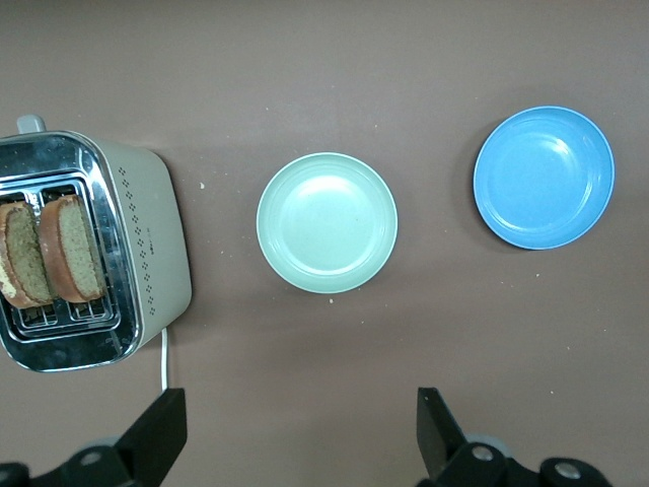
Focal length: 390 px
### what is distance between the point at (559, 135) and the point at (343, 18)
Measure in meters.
Roughly 0.345 m.

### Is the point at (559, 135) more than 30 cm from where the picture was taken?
Yep.

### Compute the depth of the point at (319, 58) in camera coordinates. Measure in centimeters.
Roughly 54.5 cm.

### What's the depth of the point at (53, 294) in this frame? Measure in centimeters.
Roughly 40.3 cm.

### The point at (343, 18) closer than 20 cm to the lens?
Nope.

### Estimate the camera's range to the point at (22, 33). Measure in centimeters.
Roughly 53.9 cm.

